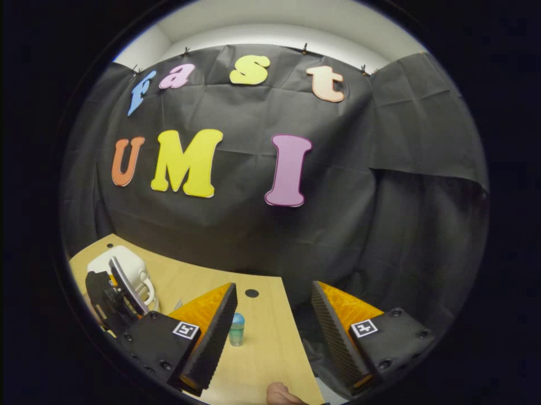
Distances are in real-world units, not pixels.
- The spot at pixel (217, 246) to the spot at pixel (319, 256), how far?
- 46.3 cm
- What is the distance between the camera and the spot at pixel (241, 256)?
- 77.9 cm
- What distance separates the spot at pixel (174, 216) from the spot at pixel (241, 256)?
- 35.9 cm
